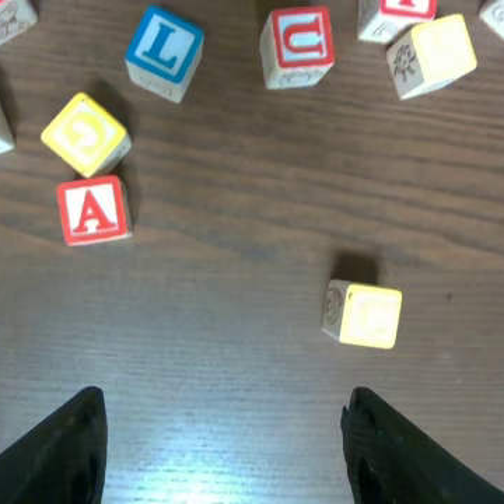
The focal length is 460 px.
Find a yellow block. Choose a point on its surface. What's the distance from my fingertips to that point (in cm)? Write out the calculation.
Where the fingertips would meet: at (216, 413), depth ~ 9.5 cm
Yellow block: at (83, 135), depth ~ 21.8 cm
Forward = object depth - fingertip depth = 21.8 - 9.5 = 12.3 cm
Right of the fingertips ~ -6.5 cm
Down from the fingertips ~ -9.0 cm
Distance = sqrt(forward**2 + right**2 + down**2) = sqrt(12.3**2 + (-6.5)**2 + (-9.0)**2) = 16.6 cm
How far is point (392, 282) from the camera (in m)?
0.267
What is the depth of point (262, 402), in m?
0.261
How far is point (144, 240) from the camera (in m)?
0.252
